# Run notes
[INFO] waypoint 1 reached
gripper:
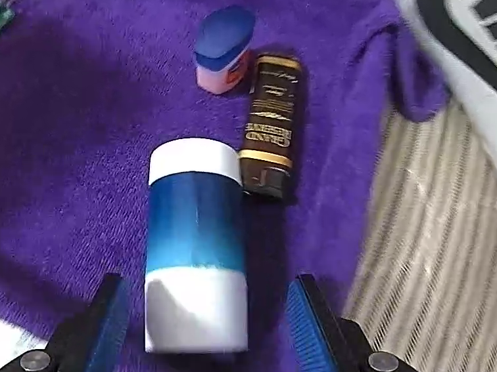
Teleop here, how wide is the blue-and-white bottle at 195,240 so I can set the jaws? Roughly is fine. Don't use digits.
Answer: Three centimetres.
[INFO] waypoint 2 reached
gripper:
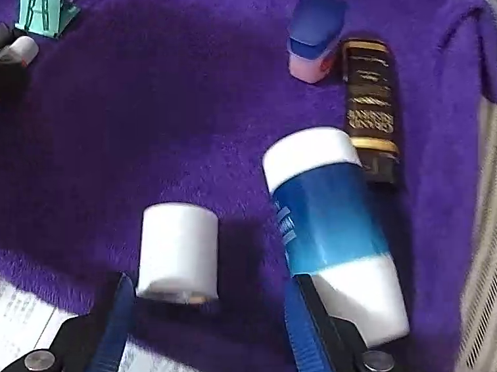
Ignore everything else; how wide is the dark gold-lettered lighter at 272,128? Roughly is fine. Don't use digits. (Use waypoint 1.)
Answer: Two centimetres.
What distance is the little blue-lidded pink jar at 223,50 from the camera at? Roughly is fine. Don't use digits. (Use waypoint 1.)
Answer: Seventeen centimetres.
